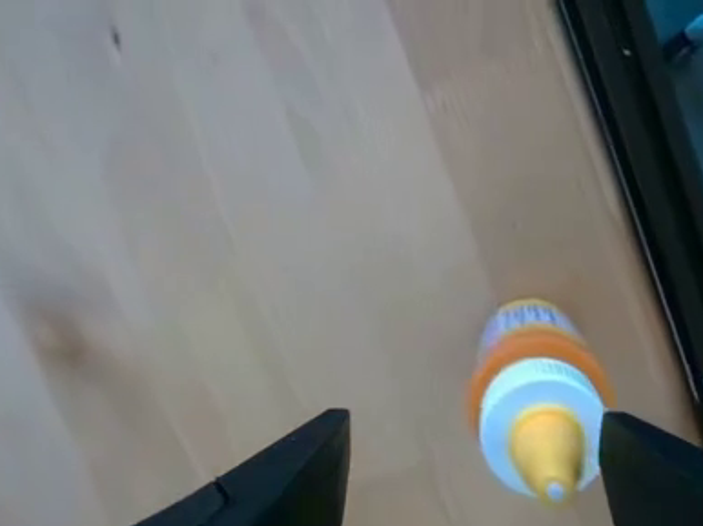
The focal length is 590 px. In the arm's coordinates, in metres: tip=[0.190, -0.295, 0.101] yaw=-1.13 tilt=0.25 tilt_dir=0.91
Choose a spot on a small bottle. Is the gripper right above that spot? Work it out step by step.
Small bottle: pixel (538, 417)
Going straight down, the gripper lands at: (475, 412)
Offset right in the picture ≈ 0.013 m
Offset up in the picture ≈ 0.001 m
Picture right, in the arm's axes = (cos(yaw), sin(yaw)) = (cos(-1.13), sin(-1.13)) = (0.427, -0.904)
Picture up, in the arm's axes = (-sin(yaw), cos(yaw)) = (0.904, 0.427)
Move = offset right × picture right + offset up × picture up = 0.013 × (0.427, -0.904) + 0.001 × (0.904, 0.427) = (0.006, -0.011) m
Target = tip + move = (0.190, -0.295) + (0.006, -0.011) = (0.196, -0.306) m
Distance to move = √(0.006² + (-0.011)²) = 0.013 m
Lined up (within 0.02 m)? 0.013 < 0.02, so yes
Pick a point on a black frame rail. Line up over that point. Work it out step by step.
Black frame rail: pixel (660, 237)
Going straight down, the gripper lands at: (475, 412)
Offset right in the picture ≈ 0.061 m
Offset up in the picture ≈ 0.040 m
Picture right, in the arm's axes = (cos(yaw), sin(yaw)) = (cos(-1.13), sin(-1.13)) = (0.427, -0.904)
Picture up, in the arm's axes = (-sin(yaw), cos(yaw)) = (0.904, 0.427)
Move = offset right × picture right + offset up × picture up = 0.061 × (0.427, -0.904) + 0.040 × (0.904, 0.427) = (0.062, -0.038) m
Target = tip + move = (0.190, -0.295) + (0.062, -0.038) = (0.252, -0.333) m
Distance to move = √(0.062² + (-0.038)²) = 0.073 m
Lined up before the move (within 0.02 m)? 0.073 ≥ 0.02, so no
